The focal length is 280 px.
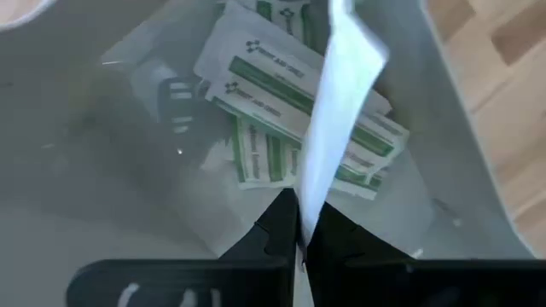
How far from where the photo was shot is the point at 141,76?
5.00 inches

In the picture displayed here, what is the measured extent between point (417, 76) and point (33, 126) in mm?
186

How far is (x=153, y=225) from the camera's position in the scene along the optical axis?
156mm

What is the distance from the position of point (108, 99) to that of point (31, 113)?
3.7 cm

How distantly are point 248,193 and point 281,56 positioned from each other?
7.3 cm

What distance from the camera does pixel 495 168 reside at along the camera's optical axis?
0.164 meters

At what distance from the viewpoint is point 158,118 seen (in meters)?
0.134

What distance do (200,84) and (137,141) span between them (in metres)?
0.043

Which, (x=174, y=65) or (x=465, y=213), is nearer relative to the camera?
(x=174, y=65)

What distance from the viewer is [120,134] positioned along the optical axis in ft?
0.444

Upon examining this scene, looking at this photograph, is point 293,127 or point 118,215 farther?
point 118,215

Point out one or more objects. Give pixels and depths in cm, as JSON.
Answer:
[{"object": "green-striped strip packets", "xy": [281, 94], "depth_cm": 12.6}]

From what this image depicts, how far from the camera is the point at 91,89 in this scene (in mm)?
127

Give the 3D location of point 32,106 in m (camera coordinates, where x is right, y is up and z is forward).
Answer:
(-0.113, 0.023, 0.127)

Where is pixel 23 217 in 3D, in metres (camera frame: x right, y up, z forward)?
(-0.136, -0.033, 0.148)

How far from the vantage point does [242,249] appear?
0.062 m

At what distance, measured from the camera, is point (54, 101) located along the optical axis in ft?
0.418
